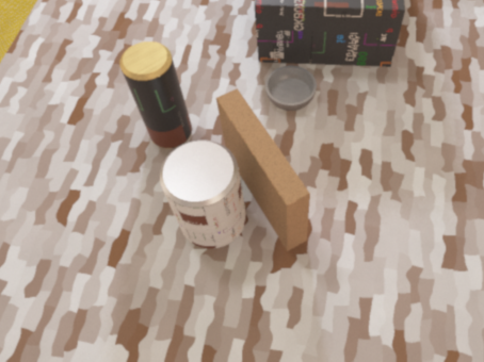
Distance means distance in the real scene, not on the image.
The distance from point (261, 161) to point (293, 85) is 21.8 cm.
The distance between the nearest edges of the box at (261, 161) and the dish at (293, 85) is 6.7 cm.
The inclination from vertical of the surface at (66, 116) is 90°.
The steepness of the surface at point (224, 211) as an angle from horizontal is 90°.
